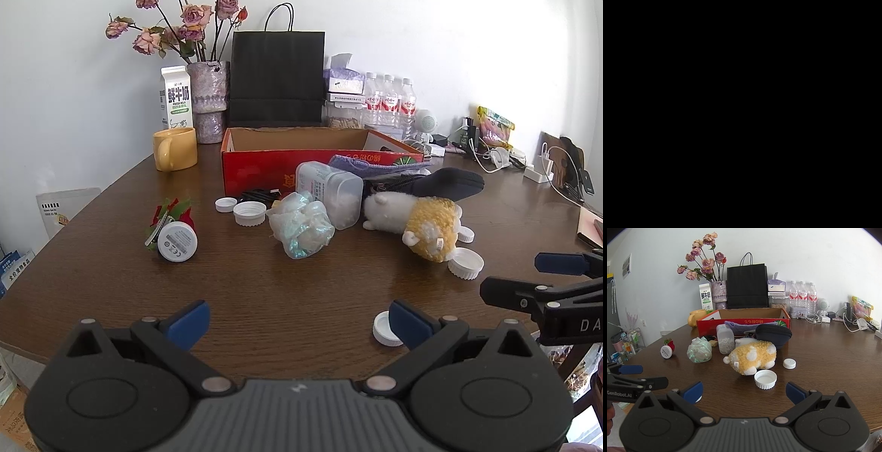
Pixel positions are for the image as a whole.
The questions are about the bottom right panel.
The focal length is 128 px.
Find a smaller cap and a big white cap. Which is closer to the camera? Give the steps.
Smaller cap: pixel (789, 363), depth ≈ 27.1 cm
Big white cap: pixel (765, 379), depth ≈ 22.4 cm
Comparison: 22.4 < 27.1
Answer: big white cap
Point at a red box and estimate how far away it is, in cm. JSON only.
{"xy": [710, 327], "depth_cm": 43.2}
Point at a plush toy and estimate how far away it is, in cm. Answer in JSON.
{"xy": [753, 358], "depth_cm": 22.3}
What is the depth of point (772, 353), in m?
0.249
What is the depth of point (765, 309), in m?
0.595
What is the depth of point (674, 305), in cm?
104.2
